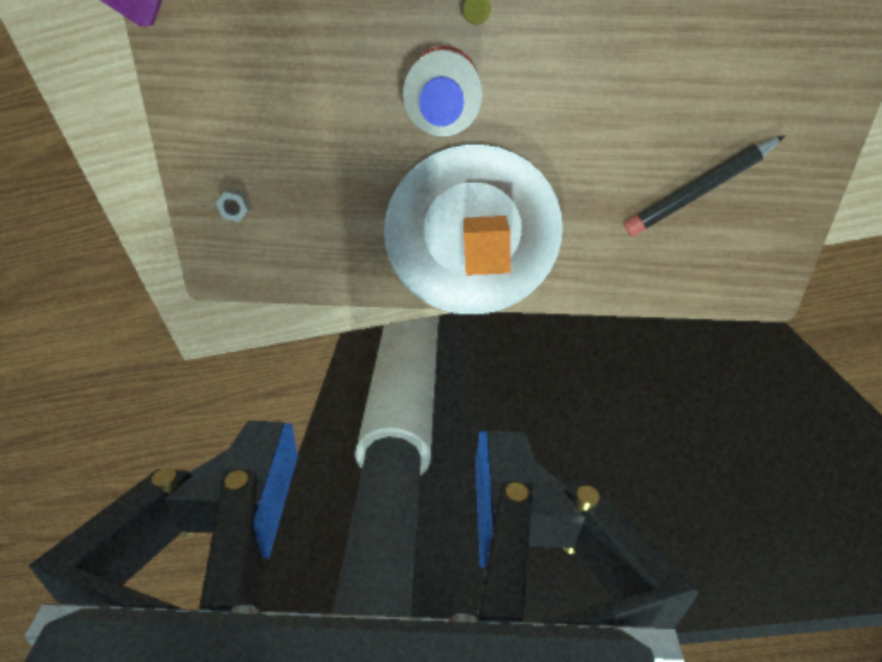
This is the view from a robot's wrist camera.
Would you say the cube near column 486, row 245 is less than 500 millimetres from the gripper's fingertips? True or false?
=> True.
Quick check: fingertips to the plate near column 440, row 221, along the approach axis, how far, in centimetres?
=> The forward offset of the plate near column 440, row 221 from the gripper's fingertips along the gripper's axis is 38.9 centimetres.
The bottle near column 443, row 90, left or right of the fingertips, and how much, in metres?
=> Relative to the jaws, the side-to-side position of the bottle near column 443, row 90 is 0.010 metres right.
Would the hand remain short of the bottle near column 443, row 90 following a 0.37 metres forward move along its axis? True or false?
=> False.
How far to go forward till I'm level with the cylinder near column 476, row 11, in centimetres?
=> Measured along the approach axis, the fingertips are short of the cylinder near column 476, row 11 by 38.3 centimetres.
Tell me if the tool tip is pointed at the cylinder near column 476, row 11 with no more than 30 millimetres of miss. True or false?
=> False.
